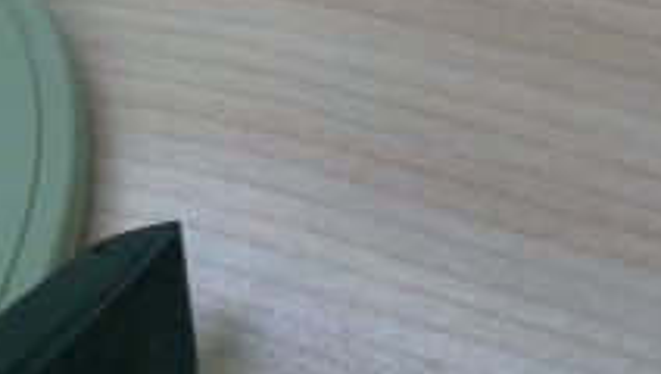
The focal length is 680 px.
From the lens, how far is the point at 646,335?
0.306 feet

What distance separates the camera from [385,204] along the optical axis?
110mm

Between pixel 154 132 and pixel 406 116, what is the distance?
44 millimetres

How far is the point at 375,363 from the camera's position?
9.8 cm

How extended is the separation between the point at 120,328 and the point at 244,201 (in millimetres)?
43

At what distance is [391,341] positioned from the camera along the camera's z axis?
99 mm

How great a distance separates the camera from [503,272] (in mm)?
101

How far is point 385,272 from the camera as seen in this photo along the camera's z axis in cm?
10.4

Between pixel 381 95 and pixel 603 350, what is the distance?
0.057 meters

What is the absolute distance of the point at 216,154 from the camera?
119 mm

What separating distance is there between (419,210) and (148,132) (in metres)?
0.049

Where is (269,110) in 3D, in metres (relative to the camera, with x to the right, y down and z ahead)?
(-0.010, -0.013, 0.122)

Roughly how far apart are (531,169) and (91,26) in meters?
0.087

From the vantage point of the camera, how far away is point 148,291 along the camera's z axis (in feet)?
0.258

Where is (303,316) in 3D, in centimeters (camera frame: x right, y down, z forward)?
(-0.4, 1.9, 10.3)

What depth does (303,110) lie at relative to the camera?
0.122 meters

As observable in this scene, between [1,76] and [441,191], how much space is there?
75 mm

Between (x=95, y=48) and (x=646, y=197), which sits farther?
(x=95, y=48)

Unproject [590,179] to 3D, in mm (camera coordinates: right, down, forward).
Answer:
(43, -1, 107)

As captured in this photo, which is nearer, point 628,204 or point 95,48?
point 628,204
